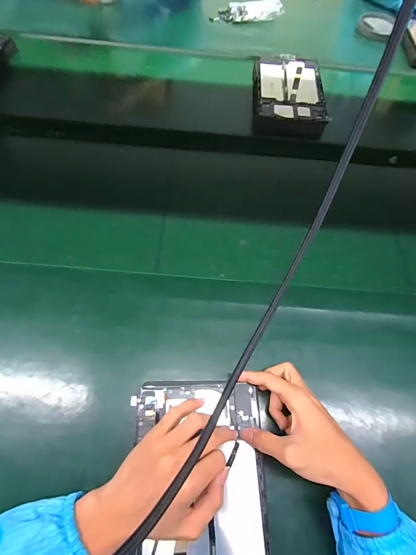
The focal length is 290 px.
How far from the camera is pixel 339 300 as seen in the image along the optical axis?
19.42 inches

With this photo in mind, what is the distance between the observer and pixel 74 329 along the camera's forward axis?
0.436 meters

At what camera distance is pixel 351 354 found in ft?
1.421

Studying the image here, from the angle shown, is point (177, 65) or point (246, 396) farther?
point (177, 65)

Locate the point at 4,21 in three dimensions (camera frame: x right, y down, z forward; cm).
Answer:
(-54.3, -68.2, 78.1)

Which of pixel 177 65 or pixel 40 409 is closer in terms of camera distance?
pixel 40 409

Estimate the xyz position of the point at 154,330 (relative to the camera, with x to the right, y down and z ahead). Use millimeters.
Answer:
(-81, 80, 445)

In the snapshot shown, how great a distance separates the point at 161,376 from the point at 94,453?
12.5cm

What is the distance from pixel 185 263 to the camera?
0.504 metres

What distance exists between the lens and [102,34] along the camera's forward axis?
0.924 meters

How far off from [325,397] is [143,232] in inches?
15.67

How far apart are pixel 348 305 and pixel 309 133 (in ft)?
1.275

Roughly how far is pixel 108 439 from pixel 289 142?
2.154ft

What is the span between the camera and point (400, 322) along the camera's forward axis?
45.7 centimetres

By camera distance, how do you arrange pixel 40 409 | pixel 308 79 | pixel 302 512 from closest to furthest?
pixel 302 512
pixel 40 409
pixel 308 79

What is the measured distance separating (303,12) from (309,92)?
57.0cm

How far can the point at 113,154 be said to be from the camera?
788 mm

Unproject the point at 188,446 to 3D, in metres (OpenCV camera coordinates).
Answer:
(-0.020, 0.174, 0.302)

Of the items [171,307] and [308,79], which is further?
[308,79]

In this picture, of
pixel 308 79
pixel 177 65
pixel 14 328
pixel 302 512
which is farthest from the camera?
pixel 177 65

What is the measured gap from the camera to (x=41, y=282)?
46.7cm

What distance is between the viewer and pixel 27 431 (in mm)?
379
